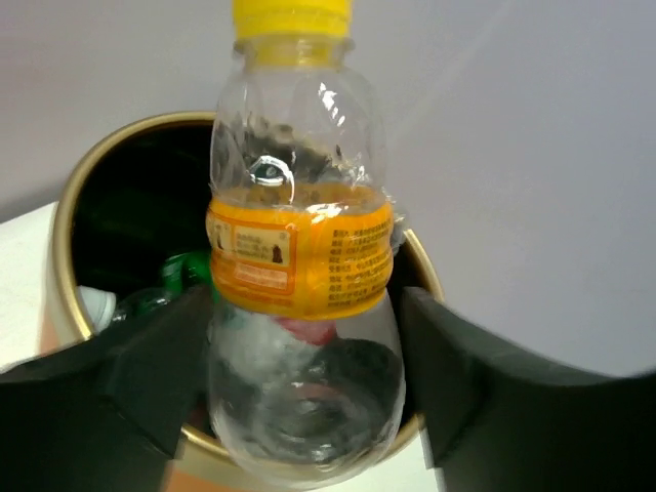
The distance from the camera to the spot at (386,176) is 22.3 inches.
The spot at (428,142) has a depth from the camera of 20.4 inches.
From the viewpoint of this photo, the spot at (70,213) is 7.0 inches away.
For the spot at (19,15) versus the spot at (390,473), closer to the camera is the spot at (19,15).
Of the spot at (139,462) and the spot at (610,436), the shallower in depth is the spot at (610,436).
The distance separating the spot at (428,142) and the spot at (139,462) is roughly 19.6 inches.
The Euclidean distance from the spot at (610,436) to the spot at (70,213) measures 7.9 inches.
